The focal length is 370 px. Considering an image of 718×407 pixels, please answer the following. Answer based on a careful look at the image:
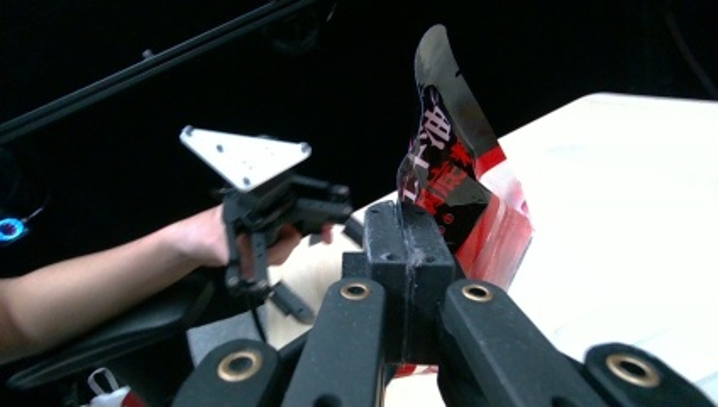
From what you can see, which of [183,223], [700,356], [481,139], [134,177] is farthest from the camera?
[134,177]

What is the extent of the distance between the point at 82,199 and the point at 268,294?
1.084 m

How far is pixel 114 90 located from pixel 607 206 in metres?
1.088

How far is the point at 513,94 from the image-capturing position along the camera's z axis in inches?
48.05

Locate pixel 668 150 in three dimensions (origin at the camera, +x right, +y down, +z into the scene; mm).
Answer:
(346, -61, 406)

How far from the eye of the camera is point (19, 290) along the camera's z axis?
39.2cm

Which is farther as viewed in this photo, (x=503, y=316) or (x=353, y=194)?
(x=353, y=194)

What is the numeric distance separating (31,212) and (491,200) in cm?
136.0

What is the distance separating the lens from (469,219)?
0.397 ft

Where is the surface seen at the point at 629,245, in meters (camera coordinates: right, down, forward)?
(0.231, 0.034, 0.310)

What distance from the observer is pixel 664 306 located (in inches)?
9.99

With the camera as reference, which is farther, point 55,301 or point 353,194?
point 353,194

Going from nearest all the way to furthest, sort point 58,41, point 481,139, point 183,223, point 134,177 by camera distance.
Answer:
point 481,139 → point 183,223 → point 58,41 → point 134,177

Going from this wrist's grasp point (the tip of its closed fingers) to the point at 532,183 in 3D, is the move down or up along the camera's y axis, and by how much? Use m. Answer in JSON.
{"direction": "up", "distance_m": 0.034}

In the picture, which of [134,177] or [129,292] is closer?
[129,292]

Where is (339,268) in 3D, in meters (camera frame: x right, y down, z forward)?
(-0.022, 0.079, 0.454)

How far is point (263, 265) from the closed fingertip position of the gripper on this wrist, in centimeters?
20.3

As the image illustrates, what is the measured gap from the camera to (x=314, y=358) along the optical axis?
0.178 feet

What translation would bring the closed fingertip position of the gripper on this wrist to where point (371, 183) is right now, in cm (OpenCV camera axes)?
(3.7, -7.6, 109.6)

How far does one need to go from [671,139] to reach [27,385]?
787mm

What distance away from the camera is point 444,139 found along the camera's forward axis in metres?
0.103

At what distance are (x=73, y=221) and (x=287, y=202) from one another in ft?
3.623

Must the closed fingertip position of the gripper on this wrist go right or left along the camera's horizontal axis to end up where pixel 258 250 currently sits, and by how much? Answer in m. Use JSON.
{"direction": "left", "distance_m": 0.090}

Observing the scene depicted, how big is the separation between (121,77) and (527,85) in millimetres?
1207

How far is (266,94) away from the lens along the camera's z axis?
40.90 inches

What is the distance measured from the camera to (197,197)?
3.670 feet

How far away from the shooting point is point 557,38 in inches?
46.28
